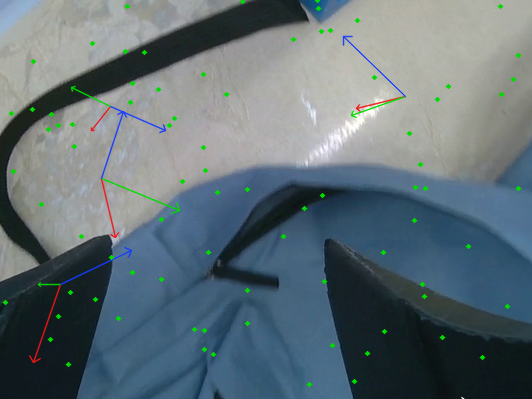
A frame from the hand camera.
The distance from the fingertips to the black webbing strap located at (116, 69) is 0.22 m.
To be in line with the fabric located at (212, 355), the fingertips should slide 0.01 m to the left.
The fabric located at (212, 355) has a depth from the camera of 0.26 m.
